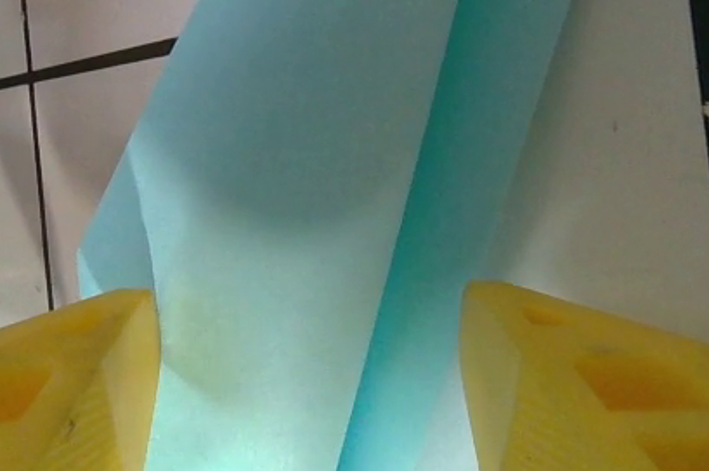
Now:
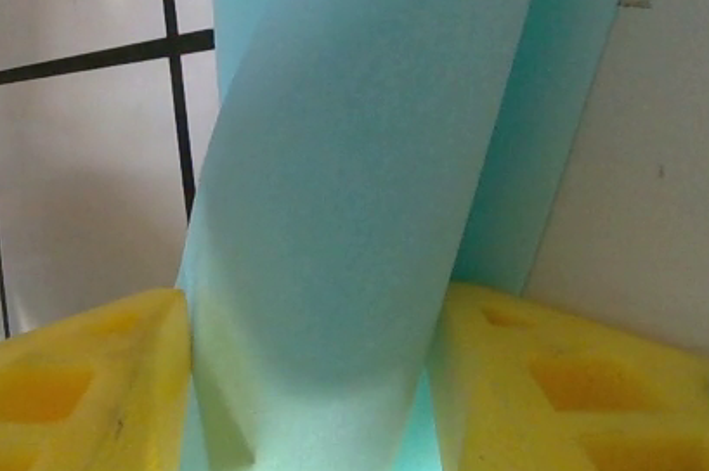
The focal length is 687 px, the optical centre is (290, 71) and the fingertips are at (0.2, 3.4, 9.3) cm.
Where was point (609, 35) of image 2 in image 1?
[568, 14]
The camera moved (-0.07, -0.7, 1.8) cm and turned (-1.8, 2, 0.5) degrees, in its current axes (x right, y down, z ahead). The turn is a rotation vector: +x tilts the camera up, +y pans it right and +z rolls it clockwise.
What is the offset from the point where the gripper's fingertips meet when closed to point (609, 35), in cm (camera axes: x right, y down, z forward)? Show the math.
Same point in image 1: (568, 14)
Lens distortion: small
Corrected for the turn = (568, 14) rotated by (1.8, -2, -0.5) degrees = (541, -9)
Disparity in x = 541 - 609 = -68 px
Pixels from centre = 541 - 290 = 251 px
Depth = (focal length * move right - pixels from centre * move ahead) / disparity = (687 * (-0.07) - 251 * 1.8) / (-68) = (-48.09 - 451.8) / (-68) = -499.89 / (-68) = 7.4 cm
Right of the camera = (x - centre x) * depth / focal length = (609 - 290) * 7.4 / 687 = 3.4 cm
Down from the camera = (y - centre y) * depth / focal length = (35 - 71) * 7.4 / 687 = -0.4 cm
Offset = (right, down, depth) - fingertips = (3.4, -0.4, 7.4) - (0.2, 3.4, 9.3) = (3.2, -3.8, -1.9) cm
Is that point where the fingertips would close? no
